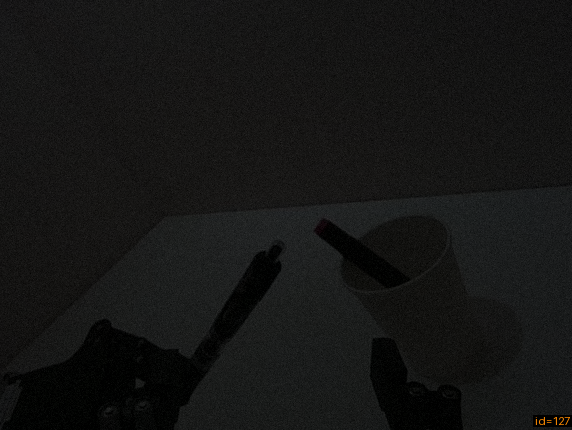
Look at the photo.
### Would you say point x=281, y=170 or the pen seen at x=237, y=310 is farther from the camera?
Point x=281, y=170

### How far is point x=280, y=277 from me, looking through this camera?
About 25.1 inches

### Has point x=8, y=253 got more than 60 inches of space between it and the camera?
Nope

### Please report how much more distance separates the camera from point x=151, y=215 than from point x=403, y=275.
About 28.2 inches

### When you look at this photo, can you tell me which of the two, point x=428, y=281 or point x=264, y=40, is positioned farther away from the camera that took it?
Point x=264, y=40

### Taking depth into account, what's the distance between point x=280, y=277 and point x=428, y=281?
About 13.0 inches

